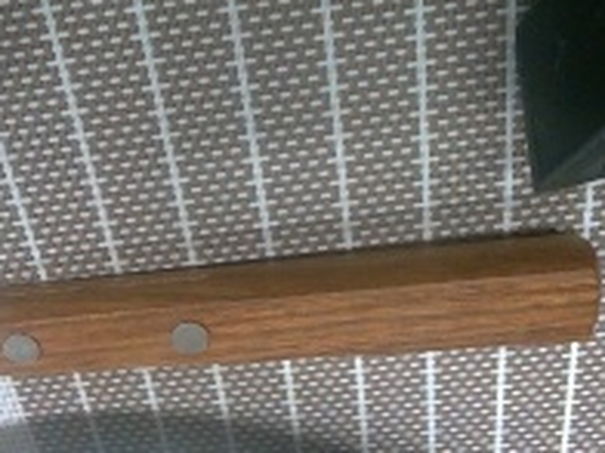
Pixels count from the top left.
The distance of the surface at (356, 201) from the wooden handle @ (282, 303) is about 20 mm.
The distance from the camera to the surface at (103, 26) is 91 mm.
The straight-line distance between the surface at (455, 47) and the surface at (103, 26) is 50 mm.
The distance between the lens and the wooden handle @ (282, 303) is 103 mm.
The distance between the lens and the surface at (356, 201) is 107 mm.
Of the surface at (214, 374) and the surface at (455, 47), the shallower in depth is the surface at (455, 47).
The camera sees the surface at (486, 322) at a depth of 104 mm.
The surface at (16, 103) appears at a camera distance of 96 mm.
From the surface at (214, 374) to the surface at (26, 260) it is 39 mm.
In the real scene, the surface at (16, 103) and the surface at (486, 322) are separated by 77 mm, point to point.
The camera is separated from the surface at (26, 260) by 109 mm.
